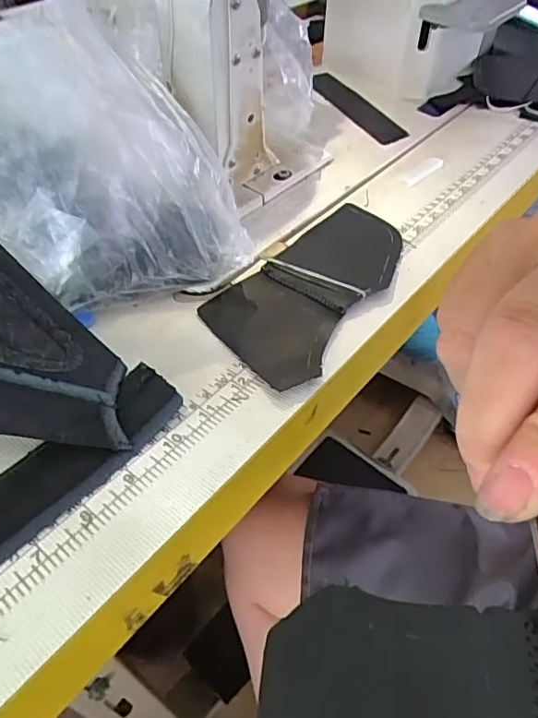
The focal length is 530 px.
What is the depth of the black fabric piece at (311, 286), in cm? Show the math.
Endpoints: (234, 354), (401, 236)
Actual size: about 14.1 cm
Size in pixels = sqrt((401 - 234)^2 + (354 - 236)^2) = 204 px
Distance from the camera = focal length * actual size / size in pixels = 530 * 14.1 / 204 = 36.6 cm
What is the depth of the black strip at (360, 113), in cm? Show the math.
Endpoints: (315, 75), (397, 141)
Actual size: about 11.1 cm
Size in pixels = sqrt((397 - 315)^2 + (141 - 75)^2) = 105 px
Distance from the camera = focal length * actual size / size in pixels = 530 * 11.1 / 105 = 56.0 cm
